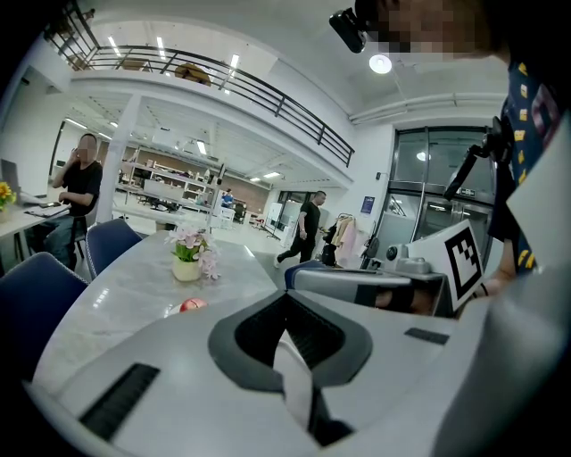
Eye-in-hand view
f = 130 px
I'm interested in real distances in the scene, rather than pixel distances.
> Please compute the straight-line distance between the spot at column 220, row 217 and the spot at column 198, row 133. Roughly is fine.
10 feet
> For this image, is the camera closer to the spot at column 235, row 112 or not, when compared with the spot at column 220, row 217? (yes/no)
yes
> Of the spot at column 252, row 196 and the spot at column 408, row 188, which sits deeper in the scene?
the spot at column 252, row 196
> How far is the spot at column 408, row 188 to the spot at column 330, row 173? Roughly is fine.
7 feet
